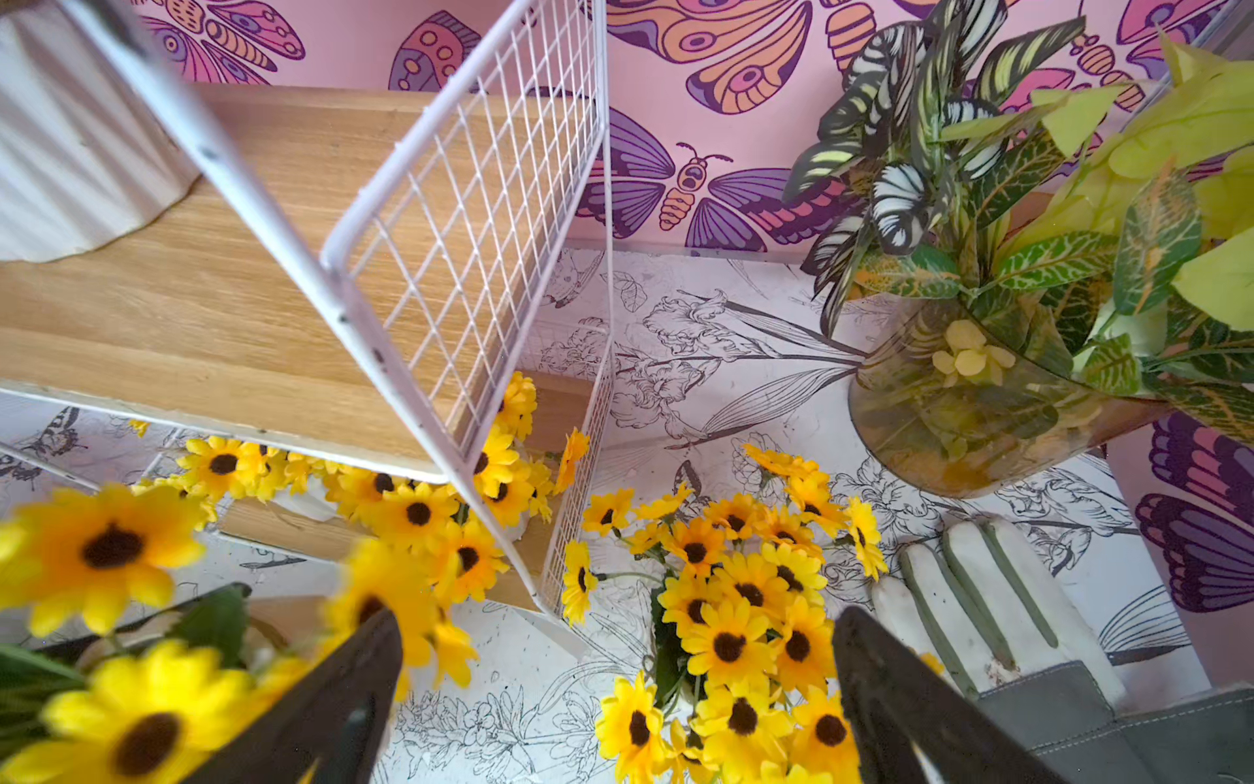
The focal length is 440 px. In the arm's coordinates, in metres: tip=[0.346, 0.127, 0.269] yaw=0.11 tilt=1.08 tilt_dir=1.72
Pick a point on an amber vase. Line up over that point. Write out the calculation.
Amber vase: at (964, 434)
Going straight down, the gripper lands at: (632, 677)
Error right in the picture ≈ 0.237 m
Error up in the picture ≈ 0.146 m
Picture right, in the arm's axes = (cos(yaw), sin(yaw)) = (cos(0.11), sin(0.11)) = (0.994, 0.110)
Picture up, in the arm's axes = (-sin(yaw), cos(yaw)) = (-0.110, 0.994)
Move = error right · picture right + error up · picture up = 0.237 · (0.994, 0.110) + 0.146 · (-0.110, 0.994) = (0.220, 0.171) m
New position = tip + move = (0.346, 0.127) + (0.220, 0.171) = (0.566, 0.298) m
Distance to move = √(0.220² + 0.171²) = 0.279 m
Lined up to begin with (within 0.02 m)? 0.279 ≥ 0.02, so no
